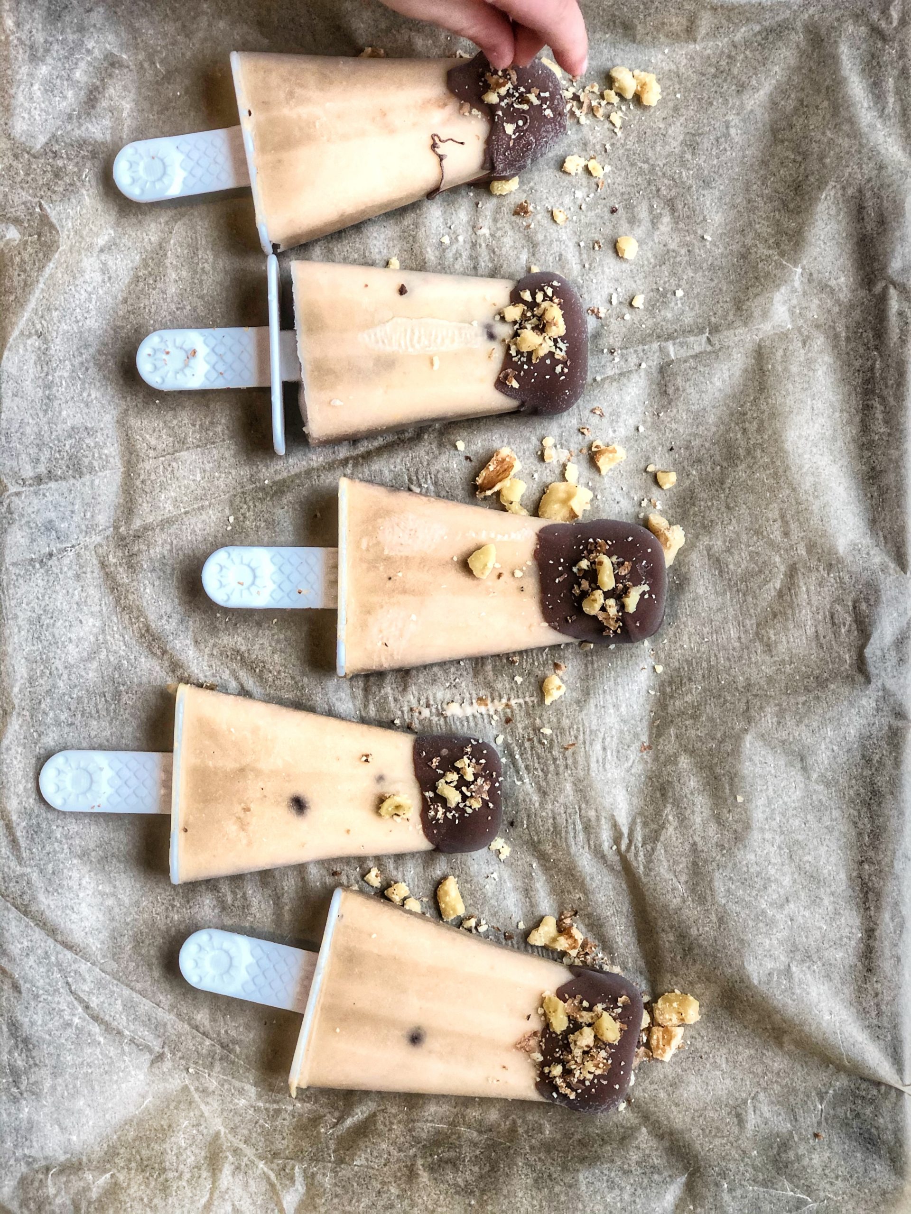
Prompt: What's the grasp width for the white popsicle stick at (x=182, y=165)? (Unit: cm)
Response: About 1.9 centimeters

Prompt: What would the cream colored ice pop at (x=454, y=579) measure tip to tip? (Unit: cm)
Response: About 13.6 centimeters

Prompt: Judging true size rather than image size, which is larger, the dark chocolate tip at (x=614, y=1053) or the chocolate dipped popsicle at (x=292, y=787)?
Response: The chocolate dipped popsicle

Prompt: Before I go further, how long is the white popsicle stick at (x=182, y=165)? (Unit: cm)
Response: About 3.9 centimeters

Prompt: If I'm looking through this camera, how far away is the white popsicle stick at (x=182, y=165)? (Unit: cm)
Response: About 35.7 centimeters

